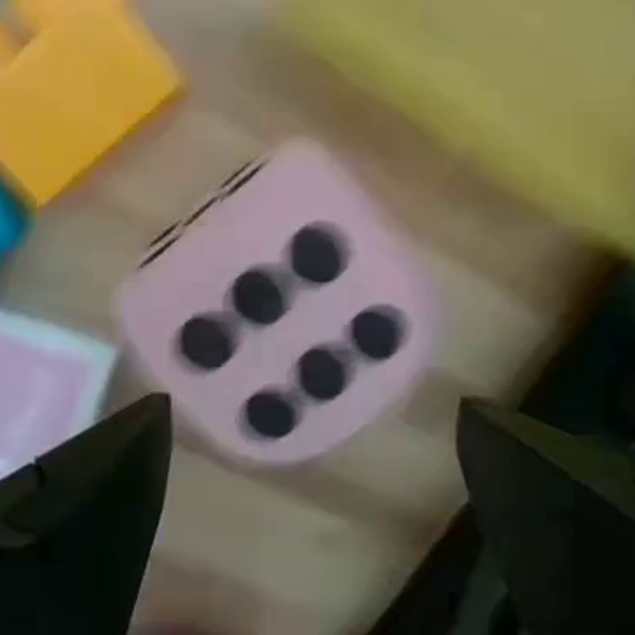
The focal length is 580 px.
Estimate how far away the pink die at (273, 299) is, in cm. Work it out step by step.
True size ≈ 8.1 cm
Opposite edges: (199, 210), (373, 420)
Apparent size = √((373 − 199)² + (420 − 210)²) = 273 px
Depth = focal length × true size ÷ apparent size = 580 × 8.1 ÷ 273 = 17.2 cm
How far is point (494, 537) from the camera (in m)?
0.093
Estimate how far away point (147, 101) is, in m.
0.184
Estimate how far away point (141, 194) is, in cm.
22.1
